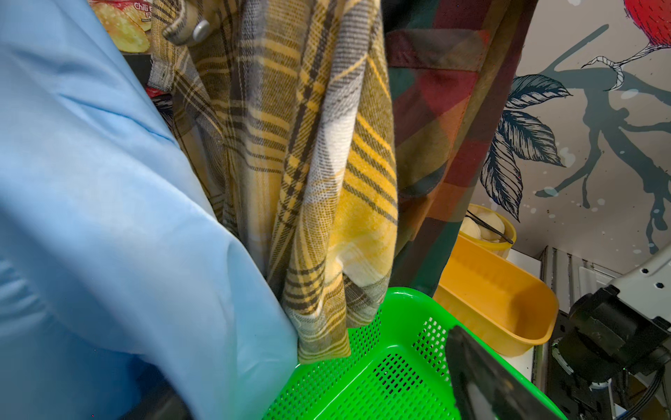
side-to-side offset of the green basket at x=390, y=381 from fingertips Right 8.6 centimetres.
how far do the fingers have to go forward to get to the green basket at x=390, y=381 14.5 centimetres.
